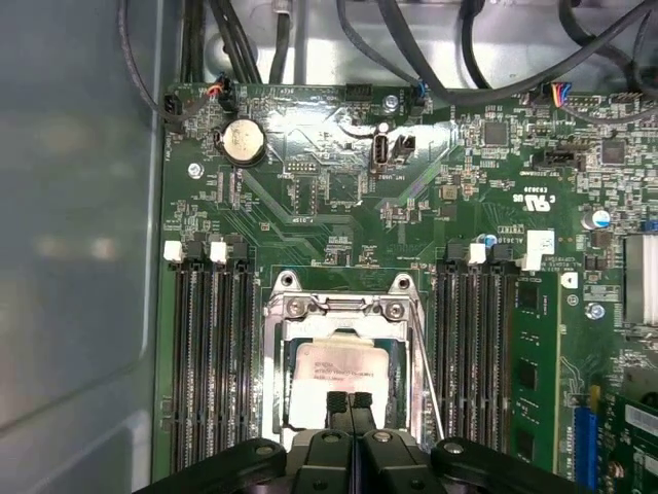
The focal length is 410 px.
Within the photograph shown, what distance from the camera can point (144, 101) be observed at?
18.3 cm

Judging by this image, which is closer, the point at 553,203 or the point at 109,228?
the point at 109,228

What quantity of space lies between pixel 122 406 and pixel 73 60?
134mm

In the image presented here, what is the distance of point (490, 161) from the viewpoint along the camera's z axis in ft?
0.650

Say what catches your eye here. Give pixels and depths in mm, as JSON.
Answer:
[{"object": "cpu cover", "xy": [339, 307], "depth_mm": 191}]

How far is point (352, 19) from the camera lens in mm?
214

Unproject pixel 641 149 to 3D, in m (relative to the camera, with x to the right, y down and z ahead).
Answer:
(0.154, -0.050, 0.198)

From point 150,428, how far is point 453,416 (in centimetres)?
14.5

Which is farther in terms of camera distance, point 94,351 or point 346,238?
point 346,238

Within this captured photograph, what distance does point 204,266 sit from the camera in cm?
18.9

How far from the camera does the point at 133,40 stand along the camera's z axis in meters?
0.171

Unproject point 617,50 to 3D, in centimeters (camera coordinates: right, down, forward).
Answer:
(14.0, -9.6, 19.4)

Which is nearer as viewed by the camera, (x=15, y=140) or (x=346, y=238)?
(x=15, y=140)

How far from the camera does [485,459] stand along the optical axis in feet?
0.331

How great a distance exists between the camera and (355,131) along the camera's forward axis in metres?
0.199

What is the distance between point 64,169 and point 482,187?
17.4 cm

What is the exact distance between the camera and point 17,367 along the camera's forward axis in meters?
0.112

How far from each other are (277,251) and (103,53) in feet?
0.345
